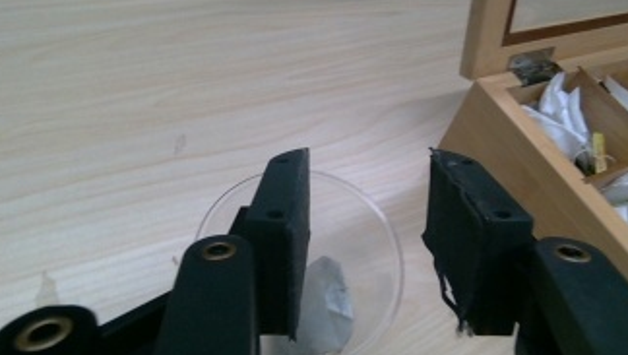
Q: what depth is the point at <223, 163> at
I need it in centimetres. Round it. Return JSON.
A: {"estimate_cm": 27}
